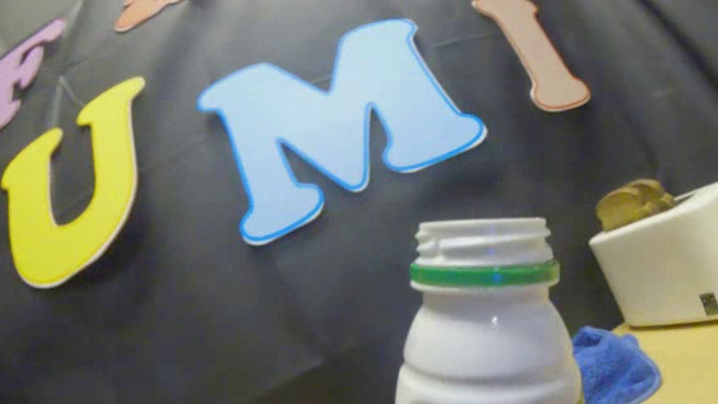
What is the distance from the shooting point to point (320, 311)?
0.515 meters

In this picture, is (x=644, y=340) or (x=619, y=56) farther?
(x=619, y=56)

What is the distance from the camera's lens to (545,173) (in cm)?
57.8

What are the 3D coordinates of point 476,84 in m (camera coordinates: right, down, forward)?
(0.179, -0.223, 0.626)

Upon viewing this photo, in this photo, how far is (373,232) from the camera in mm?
545

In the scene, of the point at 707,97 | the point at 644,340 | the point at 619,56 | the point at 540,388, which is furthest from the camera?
the point at 619,56

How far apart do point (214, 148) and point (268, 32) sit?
0.846 ft

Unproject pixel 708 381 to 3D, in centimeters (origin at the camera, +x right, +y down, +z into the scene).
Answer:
(31.3, 18.5, 23.6)

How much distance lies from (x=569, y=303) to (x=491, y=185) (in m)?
0.233

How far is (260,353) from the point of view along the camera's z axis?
50.0 cm

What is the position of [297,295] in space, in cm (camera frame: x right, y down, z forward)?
(-8.5, 13.4, 52.2)

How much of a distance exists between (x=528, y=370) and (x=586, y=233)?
561 mm

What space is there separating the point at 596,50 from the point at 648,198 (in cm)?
44.7

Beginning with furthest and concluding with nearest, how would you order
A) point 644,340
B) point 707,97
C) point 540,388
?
1. point 707,97
2. point 644,340
3. point 540,388

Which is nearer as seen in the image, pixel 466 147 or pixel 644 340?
pixel 644 340

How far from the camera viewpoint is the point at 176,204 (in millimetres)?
565

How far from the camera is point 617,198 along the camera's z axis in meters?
0.463

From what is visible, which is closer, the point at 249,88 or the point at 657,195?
the point at 657,195

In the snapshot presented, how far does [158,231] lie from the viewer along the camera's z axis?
21.79 inches

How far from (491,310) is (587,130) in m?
0.647

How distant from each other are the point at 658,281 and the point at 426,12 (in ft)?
2.111

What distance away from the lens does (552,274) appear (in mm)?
89

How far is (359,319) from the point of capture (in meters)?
0.511
